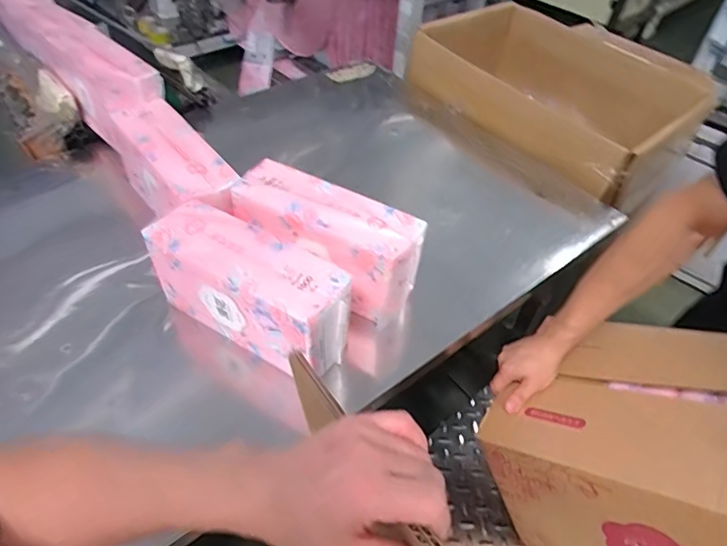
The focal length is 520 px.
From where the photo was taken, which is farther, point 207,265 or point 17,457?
point 207,265

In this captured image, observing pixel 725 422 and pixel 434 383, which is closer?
pixel 725 422

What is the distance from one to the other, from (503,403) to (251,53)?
7.051 feet

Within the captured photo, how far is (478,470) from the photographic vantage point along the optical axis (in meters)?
0.922

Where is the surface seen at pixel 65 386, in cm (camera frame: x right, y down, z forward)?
(-41.4, 15.7, 71.7)

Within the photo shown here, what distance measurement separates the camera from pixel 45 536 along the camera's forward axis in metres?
0.303

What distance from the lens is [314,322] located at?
0.550 meters

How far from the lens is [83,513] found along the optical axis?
30.6 centimetres

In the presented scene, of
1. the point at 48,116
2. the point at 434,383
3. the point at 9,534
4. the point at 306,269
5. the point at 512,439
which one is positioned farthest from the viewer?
the point at 434,383

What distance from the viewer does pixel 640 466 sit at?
592 millimetres

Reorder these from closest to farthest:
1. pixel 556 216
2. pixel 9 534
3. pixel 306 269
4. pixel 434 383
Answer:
pixel 9 534, pixel 306 269, pixel 556 216, pixel 434 383

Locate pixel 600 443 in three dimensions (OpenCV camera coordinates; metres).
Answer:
(0.291, 0.210, 0.636)

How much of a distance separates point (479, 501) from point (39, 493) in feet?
2.437

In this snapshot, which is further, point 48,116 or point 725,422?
point 48,116

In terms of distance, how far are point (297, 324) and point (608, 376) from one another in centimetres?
45.0

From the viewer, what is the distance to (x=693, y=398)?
640 mm

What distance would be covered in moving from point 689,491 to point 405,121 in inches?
88.92

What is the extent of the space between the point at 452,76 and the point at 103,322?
808mm

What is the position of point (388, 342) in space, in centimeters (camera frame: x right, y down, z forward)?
(3.6, 10.0, 74.3)

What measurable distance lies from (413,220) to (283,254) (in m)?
0.175

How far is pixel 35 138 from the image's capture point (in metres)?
0.868

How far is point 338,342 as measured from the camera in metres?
0.617

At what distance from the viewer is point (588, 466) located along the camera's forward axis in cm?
62.0
